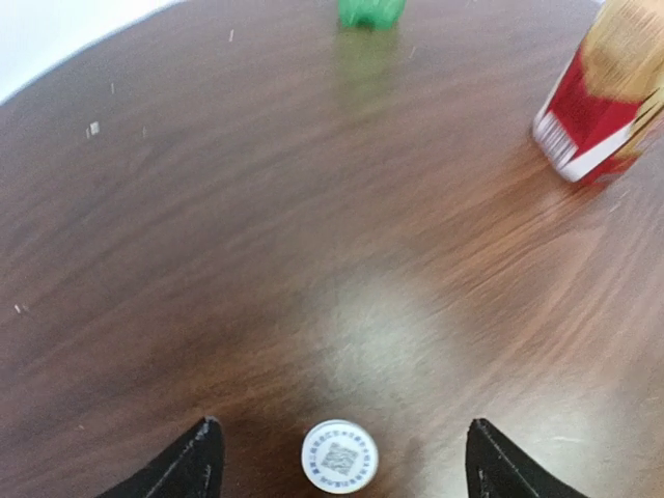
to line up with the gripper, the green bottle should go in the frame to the left.
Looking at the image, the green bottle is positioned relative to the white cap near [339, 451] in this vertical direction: up.
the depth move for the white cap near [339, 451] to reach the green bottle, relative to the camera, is farther
